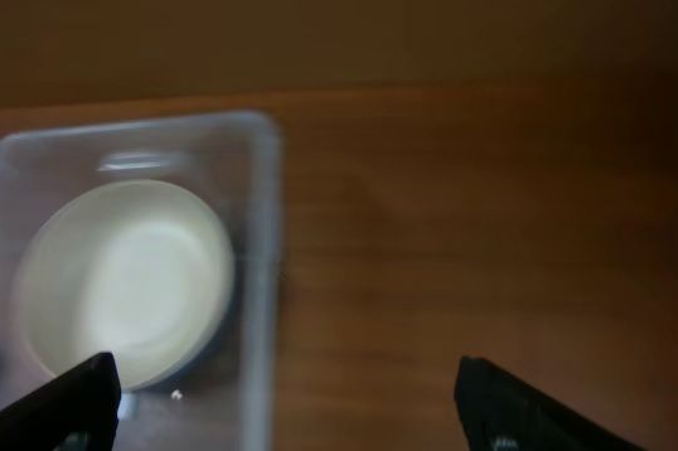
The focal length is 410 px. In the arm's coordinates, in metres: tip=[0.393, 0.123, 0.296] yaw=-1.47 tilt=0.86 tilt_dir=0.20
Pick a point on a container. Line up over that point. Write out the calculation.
Container: at (213, 153)
Where the gripper would land: (337, 399)
Gap right in the picture ~ -0.107 m
Gap up in the picture ~ 0.213 m
Picture right, in the arm's axes = (cos(yaw), sin(yaw)) = (cos(-1.47), sin(-1.47)) = (0.101, -0.995)
Picture up, in the arm's axes = (-sin(yaw), cos(yaw)) = (0.995, 0.101)
Move = gap right * picture right + gap up * picture up = -0.107 * (0.101, -0.995) + 0.213 * (0.995, 0.101) = (0.201, 0.128) m
Target = tip + move = (0.393, 0.123) + (0.201, 0.128) = (0.594, 0.251) m
Length of the move = sqrt(0.201**2 + 0.128**2) = 0.238 m
Already lined up (within 0.02 m)? 0.238 >= 0.02, so no
